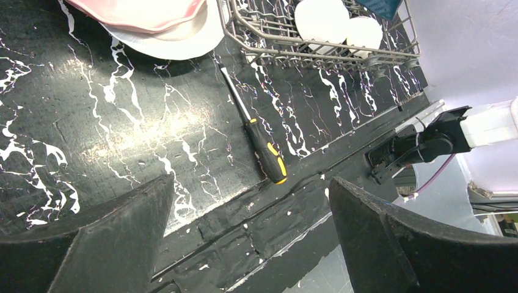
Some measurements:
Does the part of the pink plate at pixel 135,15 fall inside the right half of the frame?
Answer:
no
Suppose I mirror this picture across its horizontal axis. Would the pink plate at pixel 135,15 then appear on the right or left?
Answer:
left
